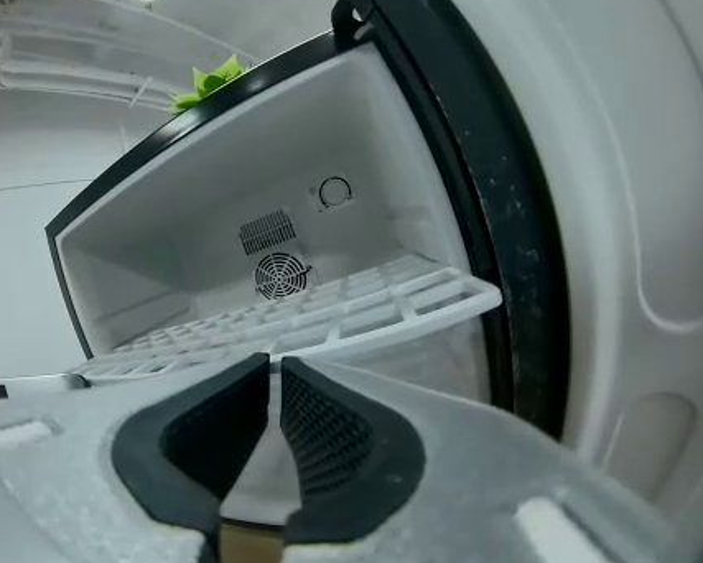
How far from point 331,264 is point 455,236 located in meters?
0.24

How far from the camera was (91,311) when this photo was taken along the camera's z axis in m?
0.19

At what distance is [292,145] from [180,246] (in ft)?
0.93

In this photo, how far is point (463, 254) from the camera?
15.8 cm

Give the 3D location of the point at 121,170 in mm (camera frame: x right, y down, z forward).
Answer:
(-194, -91, 138)

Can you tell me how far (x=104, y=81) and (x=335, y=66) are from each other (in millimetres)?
2415

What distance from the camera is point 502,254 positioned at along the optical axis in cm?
10.6

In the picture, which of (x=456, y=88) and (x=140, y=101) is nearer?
(x=456, y=88)

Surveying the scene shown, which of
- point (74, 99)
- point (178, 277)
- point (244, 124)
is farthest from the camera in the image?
point (74, 99)

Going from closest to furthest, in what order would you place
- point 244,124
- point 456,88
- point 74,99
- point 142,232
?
1. point 456,88
2. point 244,124
3. point 142,232
4. point 74,99

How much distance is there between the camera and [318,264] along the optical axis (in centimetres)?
37.2

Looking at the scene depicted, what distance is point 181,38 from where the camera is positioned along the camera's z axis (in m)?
1.50

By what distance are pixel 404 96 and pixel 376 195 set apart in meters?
0.21

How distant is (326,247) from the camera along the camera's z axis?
366 millimetres

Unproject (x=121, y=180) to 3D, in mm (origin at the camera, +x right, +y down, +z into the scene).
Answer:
(-195, -82, 141)

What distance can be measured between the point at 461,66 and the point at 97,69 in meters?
2.47

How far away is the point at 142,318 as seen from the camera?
27.1 centimetres

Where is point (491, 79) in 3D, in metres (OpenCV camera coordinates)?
(0.056, -0.069, 0.072)

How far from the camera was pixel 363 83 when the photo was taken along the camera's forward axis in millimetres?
140

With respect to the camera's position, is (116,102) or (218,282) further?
(116,102)

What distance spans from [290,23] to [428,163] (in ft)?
13.07

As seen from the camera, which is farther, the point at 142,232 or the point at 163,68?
the point at 163,68

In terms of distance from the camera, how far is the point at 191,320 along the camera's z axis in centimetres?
37.6
